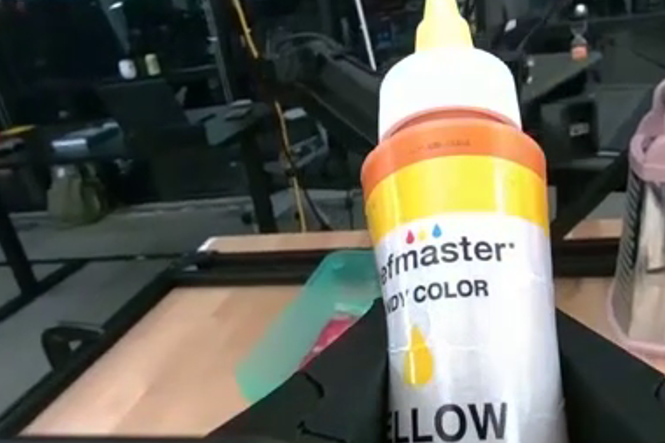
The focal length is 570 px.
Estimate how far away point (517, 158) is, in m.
0.092
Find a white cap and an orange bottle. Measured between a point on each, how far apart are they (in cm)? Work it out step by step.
White cap: at (452, 76), depth ≈ 9.8 cm
Orange bottle: at (452, 170), depth ≈ 8.8 cm
Gap in the image plane ≈ 1.8 cm
Depth gap = 9.8 − 8.8 = 1.0 cm
Straight-line distance = √(gap in the image plane² + depth gap²) = √(1.8² + 1.0²) = 2.1 cm
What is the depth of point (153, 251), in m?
3.230
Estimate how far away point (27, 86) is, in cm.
369.0
